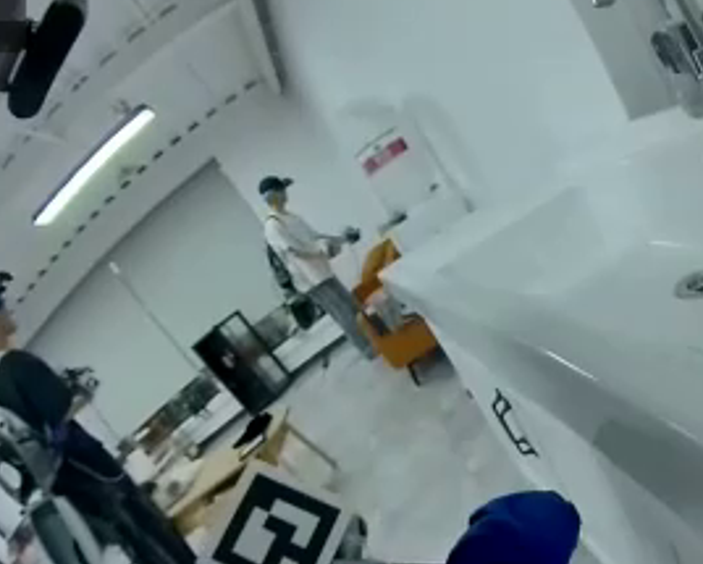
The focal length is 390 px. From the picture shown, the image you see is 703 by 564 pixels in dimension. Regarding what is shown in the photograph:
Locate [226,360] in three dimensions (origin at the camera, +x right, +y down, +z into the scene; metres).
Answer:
(-1.451, 0.847, 4.581)

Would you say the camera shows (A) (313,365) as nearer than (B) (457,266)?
No

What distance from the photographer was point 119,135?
3.090 metres

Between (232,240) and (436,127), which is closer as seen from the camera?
(436,127)

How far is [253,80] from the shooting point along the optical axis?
454.6cm

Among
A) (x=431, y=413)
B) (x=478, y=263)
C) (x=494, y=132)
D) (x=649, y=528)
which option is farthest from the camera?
(x=431, y=413)

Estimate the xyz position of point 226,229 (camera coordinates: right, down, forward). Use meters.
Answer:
(-1.396, -0.616, 4.693)

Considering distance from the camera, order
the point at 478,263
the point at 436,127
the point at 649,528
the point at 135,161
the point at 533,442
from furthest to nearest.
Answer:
the point at 135,161 > the point at 436,127 > the point at 478,263 > the point at 533,442 > the point at 649,528

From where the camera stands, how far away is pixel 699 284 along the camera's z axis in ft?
1.224

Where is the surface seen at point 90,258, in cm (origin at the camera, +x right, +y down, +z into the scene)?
(-312.1, -43.1, 470.1)

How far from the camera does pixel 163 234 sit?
4719mm

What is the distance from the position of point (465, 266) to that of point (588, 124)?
0.431 meters

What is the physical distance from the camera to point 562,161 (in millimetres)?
894

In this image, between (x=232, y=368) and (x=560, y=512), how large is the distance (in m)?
4.696

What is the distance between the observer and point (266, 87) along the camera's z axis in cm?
452.8

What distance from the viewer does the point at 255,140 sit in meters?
4.594

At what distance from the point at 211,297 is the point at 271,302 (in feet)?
2.294

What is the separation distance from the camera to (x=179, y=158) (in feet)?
15.309

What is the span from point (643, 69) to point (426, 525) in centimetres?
143.5

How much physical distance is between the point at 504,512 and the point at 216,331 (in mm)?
4692

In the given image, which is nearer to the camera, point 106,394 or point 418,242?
point 418,242

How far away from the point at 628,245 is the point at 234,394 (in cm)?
460.9

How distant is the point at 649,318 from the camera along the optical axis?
1.268 feet
